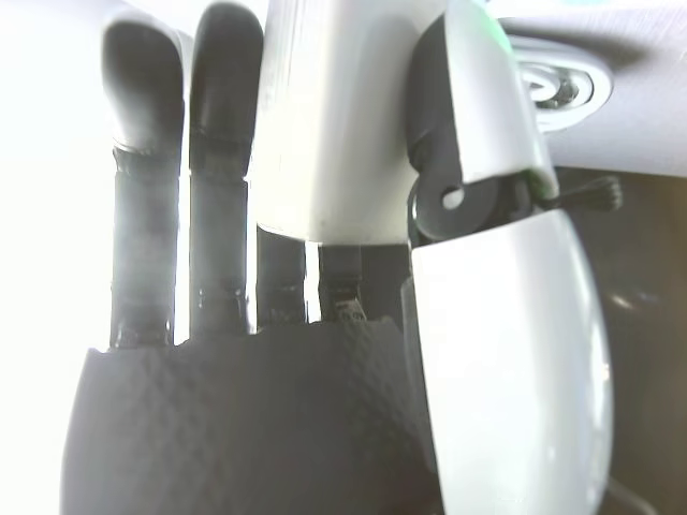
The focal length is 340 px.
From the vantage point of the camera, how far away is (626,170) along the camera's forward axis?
544mm

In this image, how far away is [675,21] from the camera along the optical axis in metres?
0.159

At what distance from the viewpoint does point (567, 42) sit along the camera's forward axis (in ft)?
0.614

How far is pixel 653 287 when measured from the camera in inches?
22.20

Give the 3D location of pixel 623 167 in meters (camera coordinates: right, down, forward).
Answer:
(0.444, -0.160, 0.527)

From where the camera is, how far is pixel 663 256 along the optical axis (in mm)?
563

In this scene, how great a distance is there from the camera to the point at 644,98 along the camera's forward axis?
0.253 metres

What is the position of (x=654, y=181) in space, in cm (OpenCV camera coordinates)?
(52.7, -14.6, 55.8)

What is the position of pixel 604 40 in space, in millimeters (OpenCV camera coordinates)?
(145, -128, 182)

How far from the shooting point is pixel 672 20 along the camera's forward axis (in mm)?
159

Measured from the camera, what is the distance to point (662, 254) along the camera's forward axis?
1.848 ft

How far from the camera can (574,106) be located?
216 mm
